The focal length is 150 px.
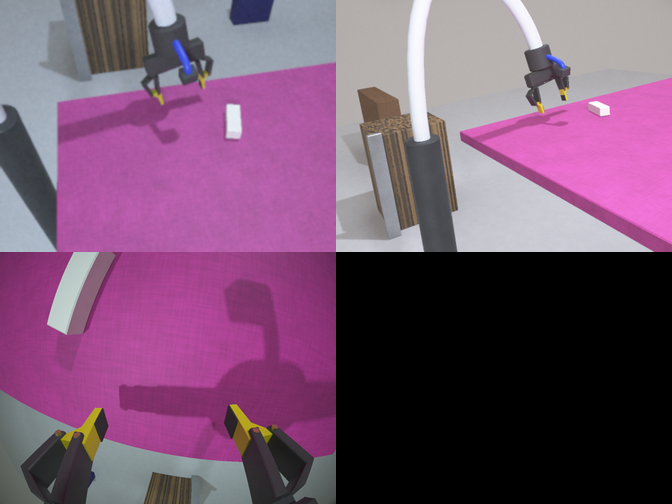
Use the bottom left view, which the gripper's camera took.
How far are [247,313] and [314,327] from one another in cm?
7.7

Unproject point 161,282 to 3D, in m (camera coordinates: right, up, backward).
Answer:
(-0.006, 0.074, -0.106)

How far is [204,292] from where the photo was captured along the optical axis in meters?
0.104

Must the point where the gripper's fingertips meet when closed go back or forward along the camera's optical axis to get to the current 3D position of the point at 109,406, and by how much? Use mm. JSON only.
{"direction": "forward", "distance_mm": 31}

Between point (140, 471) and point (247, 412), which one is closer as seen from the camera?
point (247, 412)

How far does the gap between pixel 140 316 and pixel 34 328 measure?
0.465 ft

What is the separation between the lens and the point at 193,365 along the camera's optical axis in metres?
0.121

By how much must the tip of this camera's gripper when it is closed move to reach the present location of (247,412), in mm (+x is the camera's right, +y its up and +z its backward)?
(73, -2, -14)

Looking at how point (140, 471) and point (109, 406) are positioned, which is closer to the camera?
point (109, 406)

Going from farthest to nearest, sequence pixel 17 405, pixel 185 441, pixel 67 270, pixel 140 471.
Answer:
pixel 17 405 > pixel 140 471 > pixel 185 441 > pixel 67 270

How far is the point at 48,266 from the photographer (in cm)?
10.8

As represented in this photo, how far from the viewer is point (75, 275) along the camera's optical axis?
87 millimetres

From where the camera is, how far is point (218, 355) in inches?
4.56

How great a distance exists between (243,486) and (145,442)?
1897mm

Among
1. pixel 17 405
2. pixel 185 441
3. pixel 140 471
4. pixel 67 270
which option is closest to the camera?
pixel 67 270

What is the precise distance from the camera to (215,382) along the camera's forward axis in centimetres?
12.2

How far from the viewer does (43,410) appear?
0.533 feet

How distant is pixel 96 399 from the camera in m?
0.142

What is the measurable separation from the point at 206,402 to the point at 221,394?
1.4 cm

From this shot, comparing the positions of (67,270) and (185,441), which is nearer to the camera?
(67,270)

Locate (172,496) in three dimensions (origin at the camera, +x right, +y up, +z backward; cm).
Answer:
(4.1, -107.5, -112.1)

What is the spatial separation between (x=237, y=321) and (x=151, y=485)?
1549 millimetres

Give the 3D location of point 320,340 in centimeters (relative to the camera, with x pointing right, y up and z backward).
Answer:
(14.9, 3.6, -9.6)

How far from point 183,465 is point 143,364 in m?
1.470

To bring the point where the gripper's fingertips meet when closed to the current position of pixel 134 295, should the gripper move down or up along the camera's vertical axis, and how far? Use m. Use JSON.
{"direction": "up", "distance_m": 0.096}

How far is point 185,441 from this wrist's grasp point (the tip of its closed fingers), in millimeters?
49

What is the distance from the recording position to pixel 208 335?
0.113m
